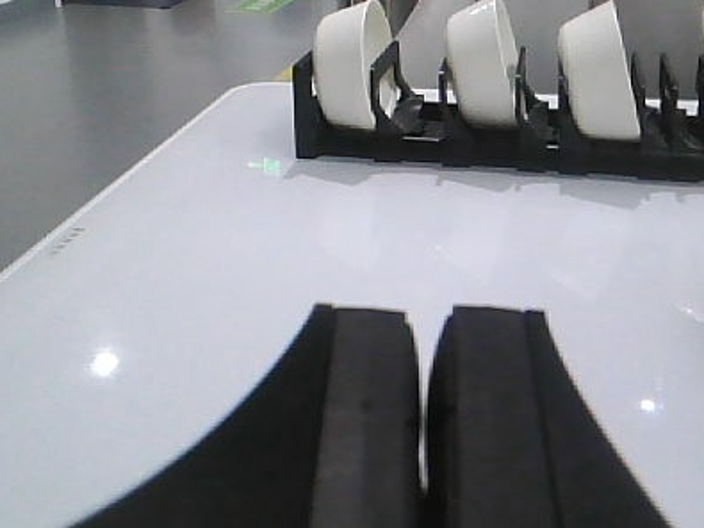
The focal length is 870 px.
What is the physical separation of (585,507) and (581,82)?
61.5 cm

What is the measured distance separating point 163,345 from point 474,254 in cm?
20.6

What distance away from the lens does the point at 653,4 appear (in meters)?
0.96

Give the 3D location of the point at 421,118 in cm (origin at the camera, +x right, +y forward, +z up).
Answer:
(6.1, 75.9, 12.7)

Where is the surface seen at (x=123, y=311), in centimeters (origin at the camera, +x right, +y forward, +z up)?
(-13.0, 52.1, -2.6)

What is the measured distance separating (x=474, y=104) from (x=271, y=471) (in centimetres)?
63.6

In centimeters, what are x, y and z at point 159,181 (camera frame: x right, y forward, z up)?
(-14.9, 69.3, 6.5)

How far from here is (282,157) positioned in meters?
0.73

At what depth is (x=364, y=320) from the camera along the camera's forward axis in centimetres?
10.9

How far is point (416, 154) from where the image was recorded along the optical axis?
0.71 m

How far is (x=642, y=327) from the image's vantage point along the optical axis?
487 mm

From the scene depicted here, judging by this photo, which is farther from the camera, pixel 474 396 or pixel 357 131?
pixel 357 131

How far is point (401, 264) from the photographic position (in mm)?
562

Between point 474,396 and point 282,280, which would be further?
point 282,280

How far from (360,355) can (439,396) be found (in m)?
0.01

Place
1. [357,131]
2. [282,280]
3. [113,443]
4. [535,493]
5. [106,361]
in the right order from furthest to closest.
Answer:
1. [357,131]
2. [282,280]
3. [106,361]
4. [113,443]
5. [535,493]

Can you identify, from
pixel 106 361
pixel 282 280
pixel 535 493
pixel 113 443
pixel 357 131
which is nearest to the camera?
pixel 535 493

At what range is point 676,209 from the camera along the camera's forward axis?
2.047ft

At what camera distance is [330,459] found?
0.08 meters

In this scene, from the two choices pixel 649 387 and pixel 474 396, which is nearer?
pixel 474 396

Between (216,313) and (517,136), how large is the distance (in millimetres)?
304

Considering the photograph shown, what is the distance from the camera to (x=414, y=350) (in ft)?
0.34

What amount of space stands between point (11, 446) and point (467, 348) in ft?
1.20
